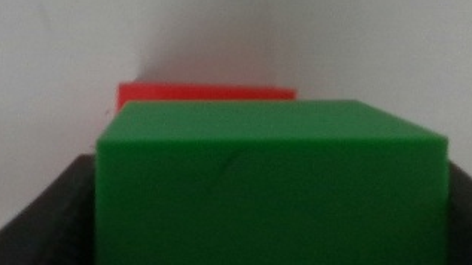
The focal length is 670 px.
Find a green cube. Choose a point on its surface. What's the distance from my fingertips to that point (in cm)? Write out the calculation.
Where the fingertips would meet: at (256, 213), depth ≈ 11.9 cm
Green cube: at (273, 200), depth ≈ 10.1 cm
Ahead = object depth − fingertip depth = 10.1 − 11.9 = -1.8 cm
Right of the fingertips ≈ 0.1 cm
Down from the fingertips ≈ -0.7 cm
Straight-line distance = √(ahead² + right² + down²) = √((-1.8)² + 0.1² + (-0.7)²) = 1.9 cm
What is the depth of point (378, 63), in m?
0.240
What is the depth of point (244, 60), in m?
0.237
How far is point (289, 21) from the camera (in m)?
0.239
